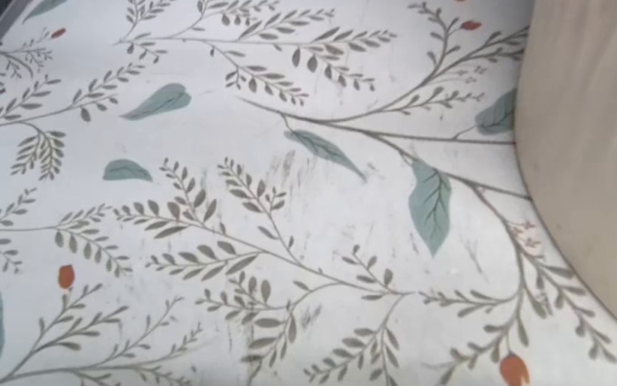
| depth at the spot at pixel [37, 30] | 27.9 centimetres |
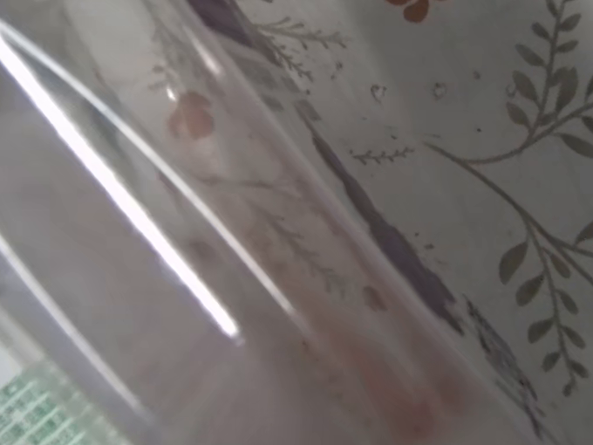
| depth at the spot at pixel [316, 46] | 13.8 centimetres |
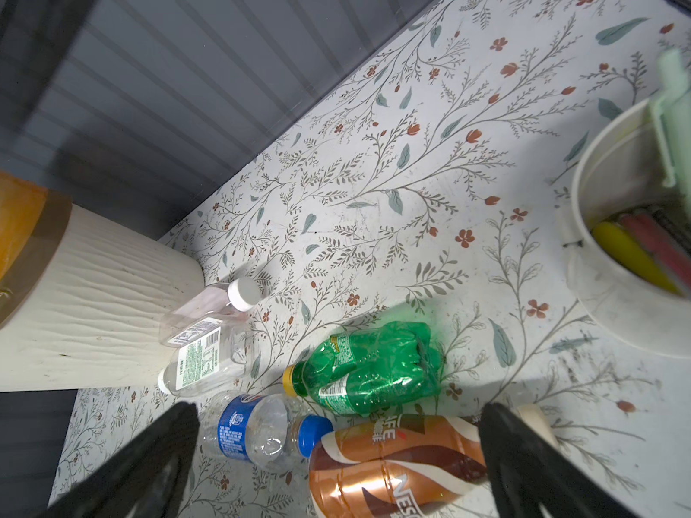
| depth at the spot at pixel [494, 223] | 26.0 centimetres |
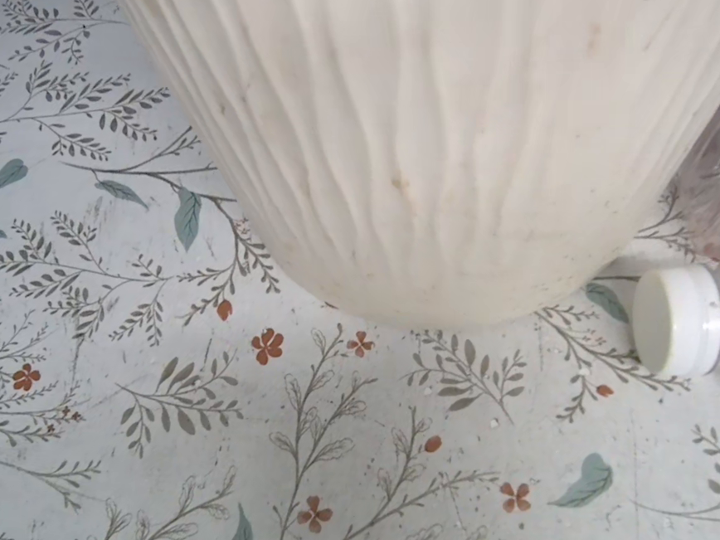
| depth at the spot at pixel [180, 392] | 26.1 centimetres |
